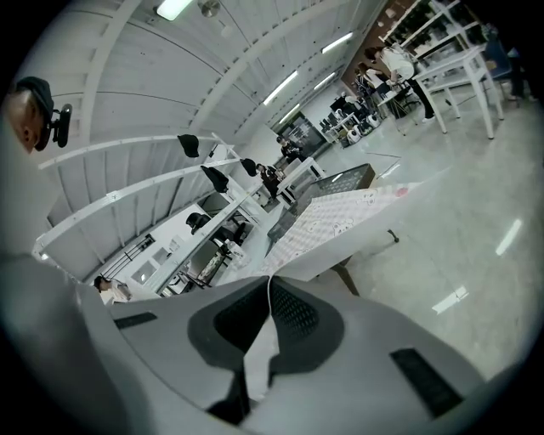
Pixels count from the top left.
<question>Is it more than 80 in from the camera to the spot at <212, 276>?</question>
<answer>No</answer>
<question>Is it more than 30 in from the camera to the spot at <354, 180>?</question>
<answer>No</answer>
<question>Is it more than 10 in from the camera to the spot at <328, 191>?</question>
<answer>Yes</answer>
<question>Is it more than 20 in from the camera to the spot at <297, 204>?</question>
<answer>Yes</answer>
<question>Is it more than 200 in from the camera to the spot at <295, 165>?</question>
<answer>No</answer>
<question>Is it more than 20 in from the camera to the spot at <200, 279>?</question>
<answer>Yes</answer>
